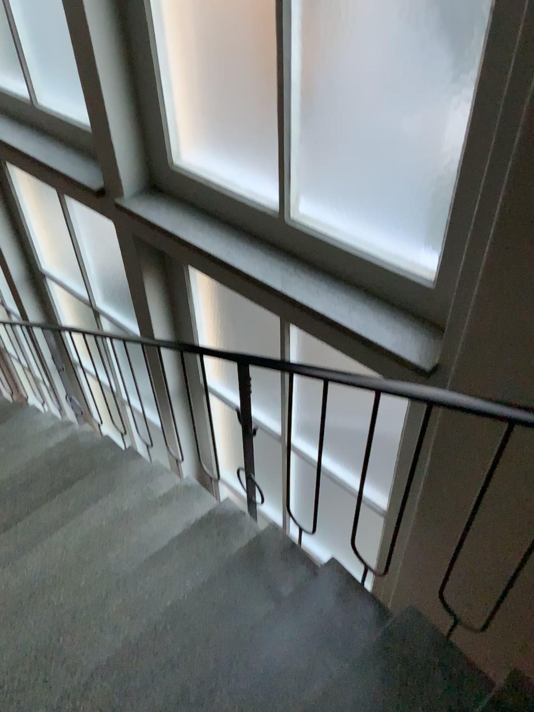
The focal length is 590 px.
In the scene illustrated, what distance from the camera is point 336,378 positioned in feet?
5.12

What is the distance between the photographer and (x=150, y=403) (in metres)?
3.06

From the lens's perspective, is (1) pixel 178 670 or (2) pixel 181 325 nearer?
(1) pixel 178 670

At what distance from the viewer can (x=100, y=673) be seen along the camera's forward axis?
6.59 ft

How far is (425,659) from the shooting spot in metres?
1.65

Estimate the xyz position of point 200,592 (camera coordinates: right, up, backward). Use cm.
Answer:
(-24, -90, -218)

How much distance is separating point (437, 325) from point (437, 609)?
3.61ft

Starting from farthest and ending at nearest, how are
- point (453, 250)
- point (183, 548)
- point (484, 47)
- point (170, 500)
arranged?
point (170, 500), point (183, 548), point (453, 250), point (484, 47)

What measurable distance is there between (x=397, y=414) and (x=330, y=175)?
929mm

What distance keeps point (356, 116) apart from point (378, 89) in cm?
11

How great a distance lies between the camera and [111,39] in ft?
6.93

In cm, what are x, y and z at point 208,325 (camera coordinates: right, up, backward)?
(-28, 11, -287)

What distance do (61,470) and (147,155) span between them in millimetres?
2140

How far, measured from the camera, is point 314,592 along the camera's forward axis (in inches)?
77.2

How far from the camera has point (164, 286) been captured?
2.83m

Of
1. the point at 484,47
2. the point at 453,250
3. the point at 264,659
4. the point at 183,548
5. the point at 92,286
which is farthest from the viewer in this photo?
the point at 92,286

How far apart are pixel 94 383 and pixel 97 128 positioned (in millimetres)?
1820

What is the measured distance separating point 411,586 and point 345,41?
1874 mm

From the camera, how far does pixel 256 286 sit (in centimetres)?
210

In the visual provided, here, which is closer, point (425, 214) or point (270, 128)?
point (425, 214)

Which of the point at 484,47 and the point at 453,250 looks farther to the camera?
the point at 453,250

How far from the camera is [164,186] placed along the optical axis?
2.49 metres

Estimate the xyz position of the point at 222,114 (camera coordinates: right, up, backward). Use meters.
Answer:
(-0.15, 0.82, -2.07)
